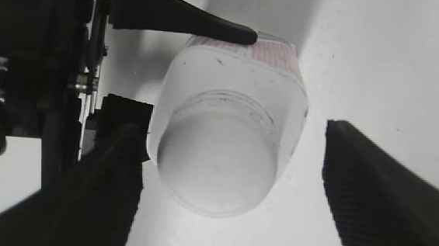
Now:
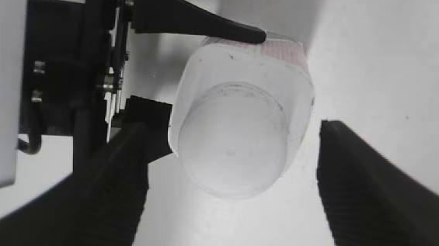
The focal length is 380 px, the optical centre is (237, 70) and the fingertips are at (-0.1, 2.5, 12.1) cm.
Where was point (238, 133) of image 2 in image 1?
[224, 149]
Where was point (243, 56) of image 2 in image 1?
[232, 60]
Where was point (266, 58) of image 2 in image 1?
[257, 64]
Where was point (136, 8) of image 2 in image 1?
[114, 1]
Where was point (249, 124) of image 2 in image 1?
[237, 140]
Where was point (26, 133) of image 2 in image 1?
out of view
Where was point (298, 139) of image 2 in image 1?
[288, 153]
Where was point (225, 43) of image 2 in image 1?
[213, 45]
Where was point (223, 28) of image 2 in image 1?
[211, 27]
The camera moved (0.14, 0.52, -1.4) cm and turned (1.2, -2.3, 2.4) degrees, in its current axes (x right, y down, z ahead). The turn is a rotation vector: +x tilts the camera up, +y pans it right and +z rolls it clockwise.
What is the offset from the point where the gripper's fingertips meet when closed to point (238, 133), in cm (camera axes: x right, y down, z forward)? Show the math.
Same point in image 1: (224, 149)
Lens distortion: small
Corrected for the turn = (224, 149) rotated by (-1.2, 2.3, -2.4) degrees = (243, 157)
Parallax in y = 157 - 133 = 24 px
Pixels from centre = 157 - 70 = 87 px
Depth = (focal length * move down - pixels from centre * move ahead) / parallax = (380 * 0.52 - 87 * (-1.4)) / 24 = (197.6 - (-121.8)) / 24 = 319.4 / 24 = 13.3 cm
Right of the camera = (x - centre x) * depth / focal length = (238 - 237) * 13.3 / 380 = 0.0 cm
Down from the camera = (y - centre y) * depth / focal length = (133 - 70) * 13.3 / 380 = 2.2 cm
Offset = (right, down, depth) - fingertips = (0.0, 2.2, 13.3) - (-0.1, 2.5, 12.1) = (0.1, -0.3, 1.2) cm
Between the fingers? maybe
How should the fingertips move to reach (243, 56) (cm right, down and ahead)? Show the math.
Same point in image 1: (232, 60)
Lens distortion: small
Corrected for the turn = (232, 60) rotated by (-1.2, 2.3, -2.4) degrees = (247, 68)
Parallax in y = 68 - 56 = 12 px
Pixels from centre = 68 - 70 = -2 px
Depth = (focal length * move down - pixels from centre * move ahead) / parallax = (380 * 0.52 - (-2) * (-1.4)) / 12 = (197.6 - 2.8) / 12 = 194.8 / 12 = 16.2 cm
Right of the camera = (x - centre x) * depth / focal length = (243 - 237) * 16.2 / 380 = 0.3 cm
Down from the camera = (y - centre y) * depth / focal length = (56 - 70) * 16.2 / 380 = -0.6 cm
Offset = (right, down, depth) - fingertips = (0.3, -0.6, 16.2) - (-0.1, 2.5, 12.1) = (0.4, -3.1, 4.1) cm
Between the fingers? no
